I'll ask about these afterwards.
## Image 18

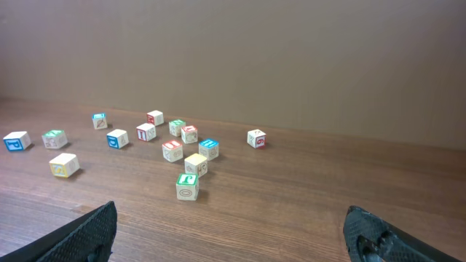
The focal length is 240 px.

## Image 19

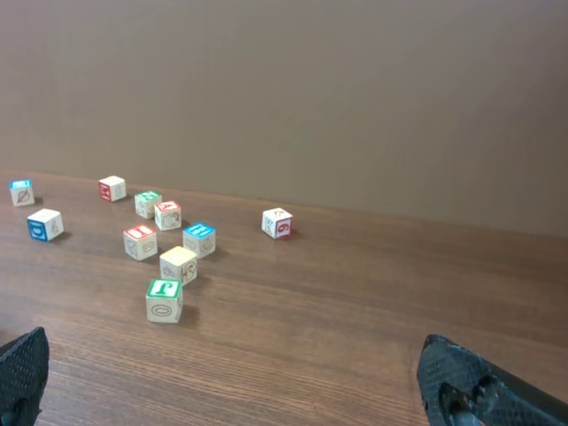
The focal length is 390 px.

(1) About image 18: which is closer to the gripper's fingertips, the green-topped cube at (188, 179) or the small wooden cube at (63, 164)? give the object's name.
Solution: the green-topped cube
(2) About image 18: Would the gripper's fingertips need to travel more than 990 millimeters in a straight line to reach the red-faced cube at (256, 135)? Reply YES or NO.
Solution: NO
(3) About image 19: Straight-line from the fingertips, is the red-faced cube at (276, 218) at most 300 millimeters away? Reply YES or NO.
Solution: NO
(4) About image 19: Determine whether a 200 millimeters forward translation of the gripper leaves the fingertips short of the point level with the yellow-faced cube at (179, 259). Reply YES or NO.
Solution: YES
